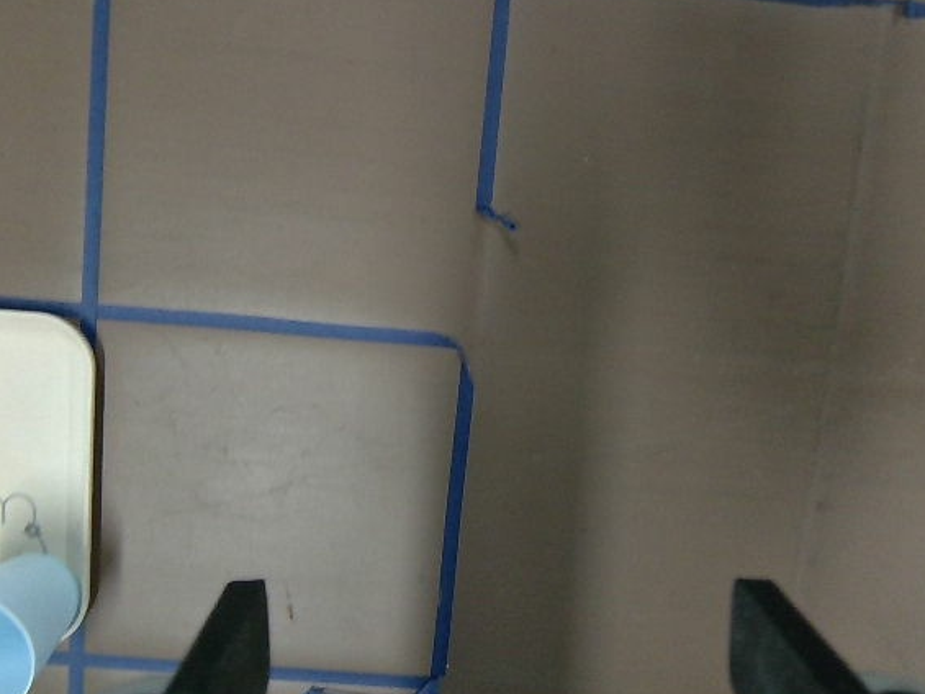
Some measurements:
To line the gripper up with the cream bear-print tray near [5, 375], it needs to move 0.297 m to the left.
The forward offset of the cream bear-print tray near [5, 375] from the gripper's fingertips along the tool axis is 0.326 m.
